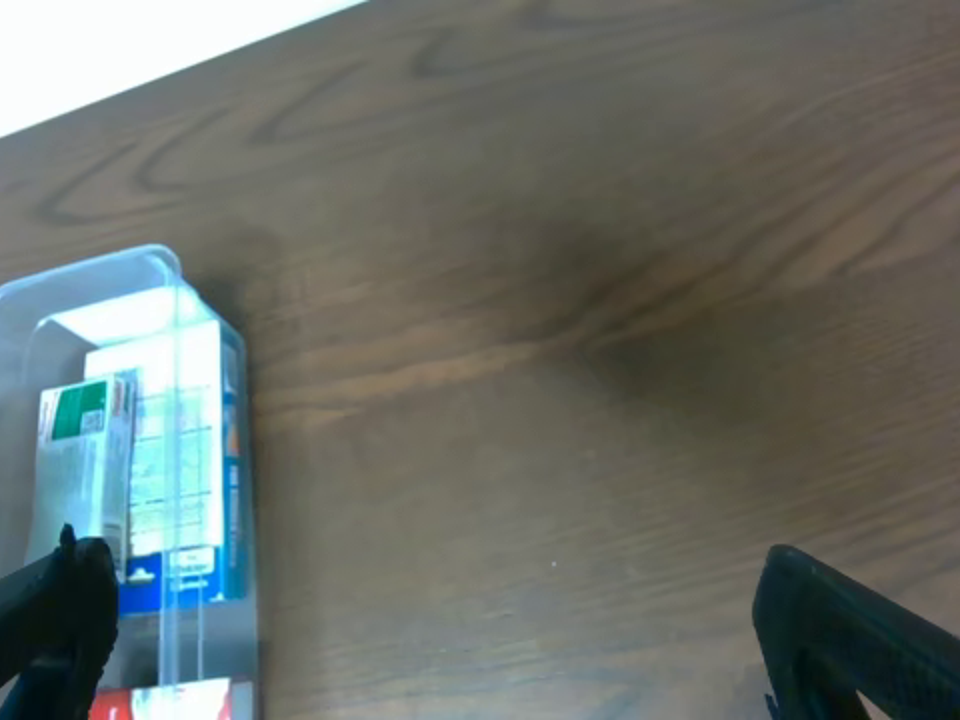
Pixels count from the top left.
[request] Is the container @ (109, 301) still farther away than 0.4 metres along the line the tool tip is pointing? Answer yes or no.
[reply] no
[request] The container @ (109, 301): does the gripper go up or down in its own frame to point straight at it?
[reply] Move down.
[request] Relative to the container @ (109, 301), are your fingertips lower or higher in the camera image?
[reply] The fingertips are lower in the camera image.
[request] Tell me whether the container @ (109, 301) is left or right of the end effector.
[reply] Should be left.
